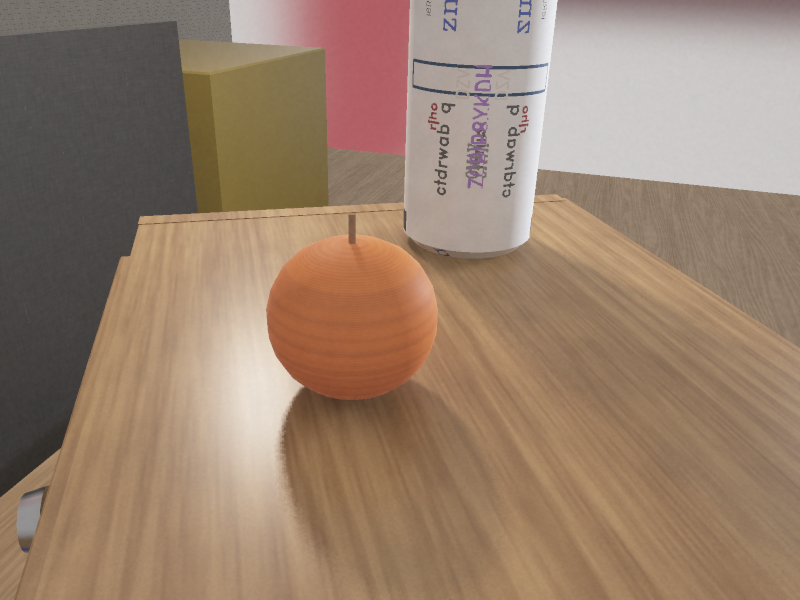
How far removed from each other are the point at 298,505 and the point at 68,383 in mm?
891

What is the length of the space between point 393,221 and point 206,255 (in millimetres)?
116

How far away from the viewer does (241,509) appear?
18.8 cm

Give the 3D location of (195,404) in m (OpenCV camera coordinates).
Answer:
(-0.071, 0.036, 0.233)

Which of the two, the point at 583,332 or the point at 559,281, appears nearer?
the point at 583,332

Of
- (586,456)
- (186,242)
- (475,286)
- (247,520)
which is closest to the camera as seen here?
(247,520)

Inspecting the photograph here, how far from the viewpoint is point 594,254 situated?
1.213ft

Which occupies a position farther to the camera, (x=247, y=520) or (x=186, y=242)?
(x=186, y=242)

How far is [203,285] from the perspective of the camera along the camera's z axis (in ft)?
1.051

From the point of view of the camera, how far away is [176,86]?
3.581 feet

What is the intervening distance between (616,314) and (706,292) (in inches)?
2.30

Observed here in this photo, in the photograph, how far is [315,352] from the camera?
0.210 metres

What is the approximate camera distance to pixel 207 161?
1.332 metres

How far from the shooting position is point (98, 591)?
162 millimetres

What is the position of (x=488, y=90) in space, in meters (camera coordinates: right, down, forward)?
(0.042, -0.099, 0.316)

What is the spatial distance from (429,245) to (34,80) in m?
0.701

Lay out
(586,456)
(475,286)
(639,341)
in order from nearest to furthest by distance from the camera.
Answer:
1. (586,456)
2. (639,341)
3. (475,286)

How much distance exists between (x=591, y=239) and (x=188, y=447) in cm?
26.7

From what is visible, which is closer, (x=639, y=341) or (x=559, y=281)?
(x=639, y=341)

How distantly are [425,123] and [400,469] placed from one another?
191mm

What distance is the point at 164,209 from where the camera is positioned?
1111 millimetres

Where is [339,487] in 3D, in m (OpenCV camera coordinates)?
(-0.018, 0.055, 0.197)

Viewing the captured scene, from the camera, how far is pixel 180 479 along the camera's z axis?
198mm
